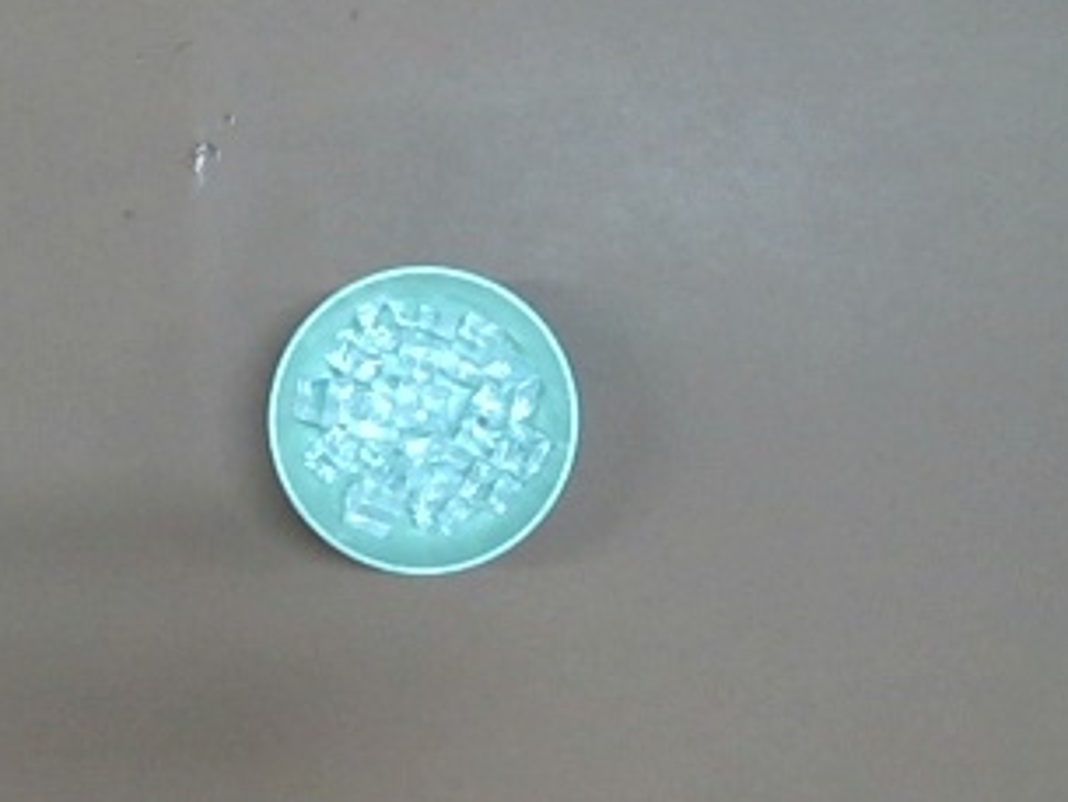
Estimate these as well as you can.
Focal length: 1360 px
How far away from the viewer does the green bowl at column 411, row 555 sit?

The green bowl at column 411, row 555 lies at roughly 616 millimeters from the camera.

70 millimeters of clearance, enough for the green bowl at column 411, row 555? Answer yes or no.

No.

